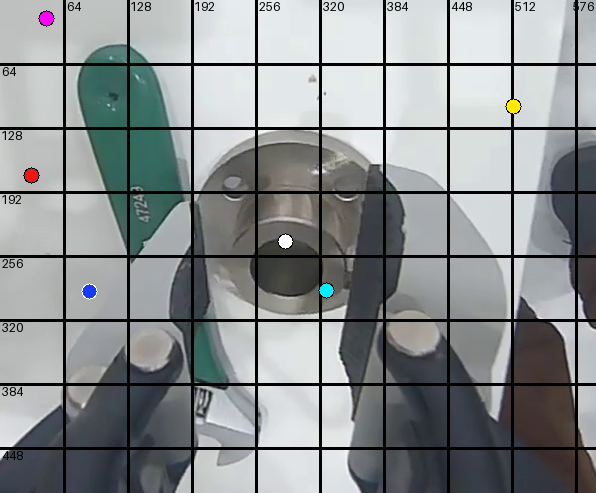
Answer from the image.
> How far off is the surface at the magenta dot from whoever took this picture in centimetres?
From the lens, the surface at the magenta dot is about 13.1cm away.
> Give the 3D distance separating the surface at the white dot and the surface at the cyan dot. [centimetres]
The real-world distance between the surface at the white dot and the surface at the cyan dot is approximately 1.7cm.
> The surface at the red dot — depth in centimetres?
The surface at the red dot is at a depth of 15.8cm.
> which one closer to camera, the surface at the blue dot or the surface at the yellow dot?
Between the surface at the blue dot and the surface at the yellow dot, the lens is nearest to the surface at the yellow dot.
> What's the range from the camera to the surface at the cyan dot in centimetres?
The camera depth at the surface at the cyan dot is 14.1cm.
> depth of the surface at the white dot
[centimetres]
The surface at the white dot sits 13.7cm from the camera.
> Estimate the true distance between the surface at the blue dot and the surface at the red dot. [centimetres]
The distance separating the surface at the blue dot and the surface at the red dot is roughly 4.4cm.
